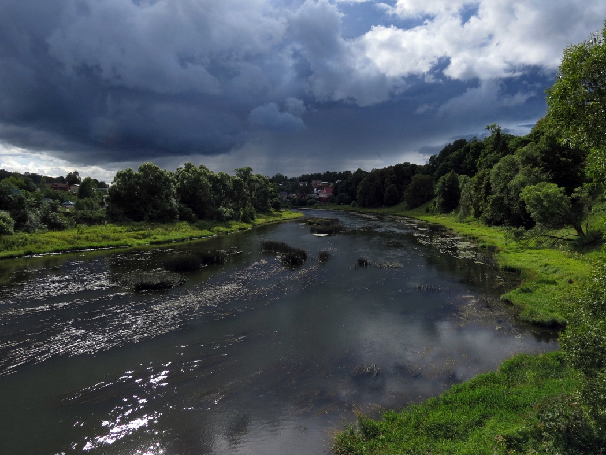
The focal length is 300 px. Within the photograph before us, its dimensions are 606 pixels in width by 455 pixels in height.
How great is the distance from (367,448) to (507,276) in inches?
890

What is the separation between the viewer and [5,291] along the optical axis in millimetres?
20125

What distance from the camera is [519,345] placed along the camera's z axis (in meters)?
13.3

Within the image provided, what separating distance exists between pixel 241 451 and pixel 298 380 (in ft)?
11.1

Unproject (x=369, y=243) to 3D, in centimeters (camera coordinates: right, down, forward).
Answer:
(912, 222, 4144)

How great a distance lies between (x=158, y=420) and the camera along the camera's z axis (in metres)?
9.31

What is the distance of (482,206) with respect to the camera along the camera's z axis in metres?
58.4

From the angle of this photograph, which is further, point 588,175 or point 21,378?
point 21,378

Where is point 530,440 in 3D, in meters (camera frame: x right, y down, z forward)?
(5.11, 4.78, 6.79)

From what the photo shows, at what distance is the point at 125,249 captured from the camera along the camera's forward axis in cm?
3622

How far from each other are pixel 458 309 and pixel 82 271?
95.4 feet

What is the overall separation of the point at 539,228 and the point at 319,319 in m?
25.7

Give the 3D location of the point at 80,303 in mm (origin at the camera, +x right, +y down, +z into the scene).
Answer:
(-13558, 4636, 18359)

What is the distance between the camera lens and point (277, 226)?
6500 cm

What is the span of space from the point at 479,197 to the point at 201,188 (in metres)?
55.9

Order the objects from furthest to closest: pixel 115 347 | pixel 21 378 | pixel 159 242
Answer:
pixel 159 242, pixel 115 347, pixel 21 378

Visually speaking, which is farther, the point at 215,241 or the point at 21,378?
the point at 215,241

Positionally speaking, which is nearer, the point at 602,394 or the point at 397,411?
the point at 602,394

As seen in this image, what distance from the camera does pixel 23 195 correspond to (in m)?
37.8

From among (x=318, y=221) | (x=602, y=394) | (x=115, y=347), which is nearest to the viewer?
(x=602, y=394)

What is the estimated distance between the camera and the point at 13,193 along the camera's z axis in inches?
1549

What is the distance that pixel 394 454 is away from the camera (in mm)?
7285

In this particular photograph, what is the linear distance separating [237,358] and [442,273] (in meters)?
20.1
